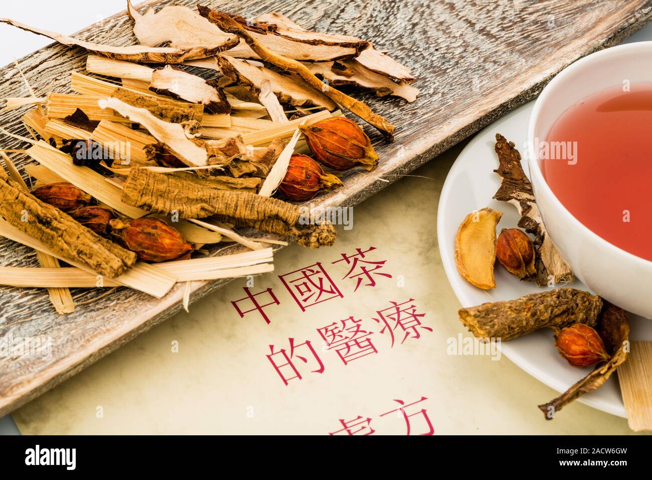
physical length of the orange dried berry at (340, 143): 3.1 centimetres
the dried bamboo strip at (83, 178) breadth: 0.7 centimetres
the dried ginseng root at (221, 206) max extent: 7.4 centimetres
the dried ginseng root at (221, 206) depth from viewpoint: 31.9 centimetres
estimated width of the orange dried berry at (340, 143): 1.8 centimetres
